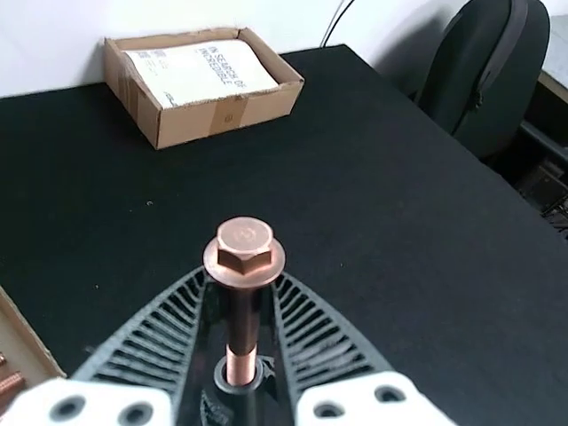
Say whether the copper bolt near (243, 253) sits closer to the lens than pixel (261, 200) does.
yes
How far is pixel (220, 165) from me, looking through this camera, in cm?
The depth is 51.7 centimeters.
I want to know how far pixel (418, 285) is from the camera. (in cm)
Depth: 44.1 centimeters.
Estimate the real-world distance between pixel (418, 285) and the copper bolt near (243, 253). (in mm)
372 millimeters or so.
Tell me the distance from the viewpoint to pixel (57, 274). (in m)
I'd estimate 0.350 meters.
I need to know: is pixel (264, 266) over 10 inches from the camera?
no
